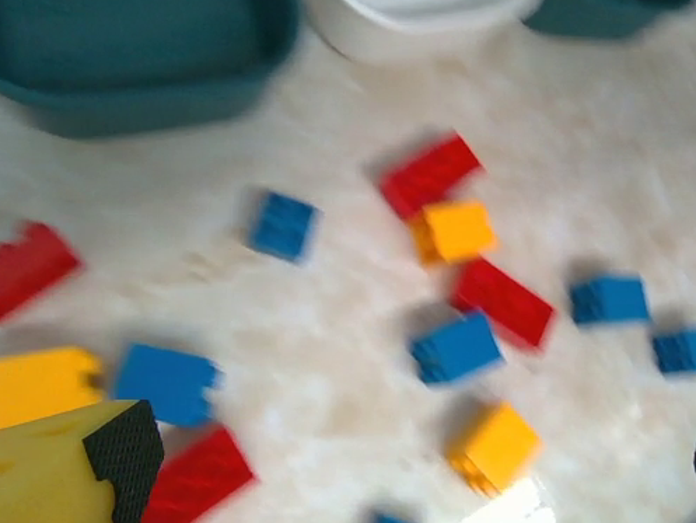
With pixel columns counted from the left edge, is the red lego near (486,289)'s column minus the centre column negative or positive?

positive

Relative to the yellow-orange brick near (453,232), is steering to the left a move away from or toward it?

away from

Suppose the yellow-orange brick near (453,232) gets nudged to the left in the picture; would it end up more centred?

yes

